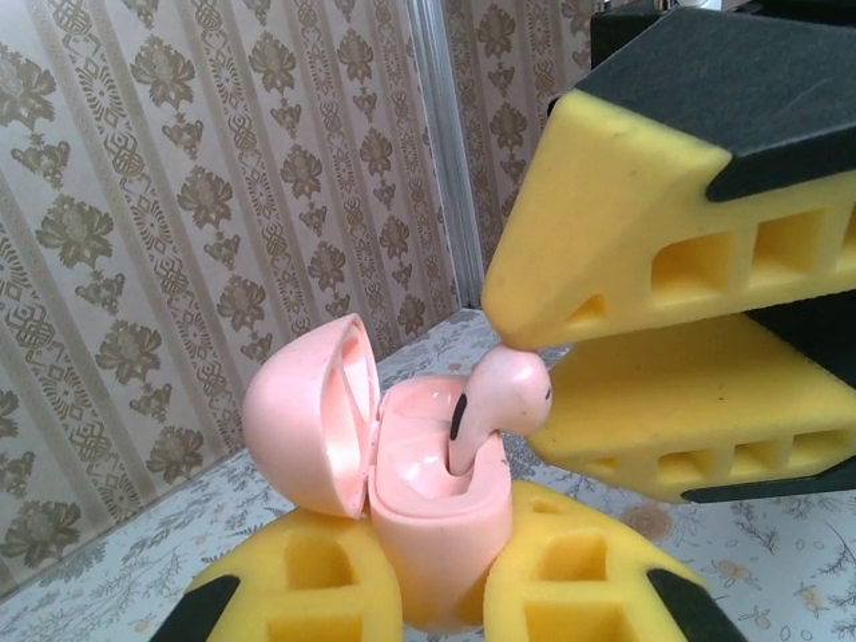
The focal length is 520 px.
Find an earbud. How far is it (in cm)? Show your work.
Position in the image: (515, 388)
Opposite edges: (464, 405), (541, 426)
Span in pixels = sqrt((541 - 464)^2 + (426 - 405)^2) = 80 px
Actual span ≈ 1.2 cm
Depth = focal length * actual span / span in pixels = 520 * 1.2 / 80 = 7.8 cm
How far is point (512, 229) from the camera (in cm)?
8.6
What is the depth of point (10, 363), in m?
0.492
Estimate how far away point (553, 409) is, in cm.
10.6
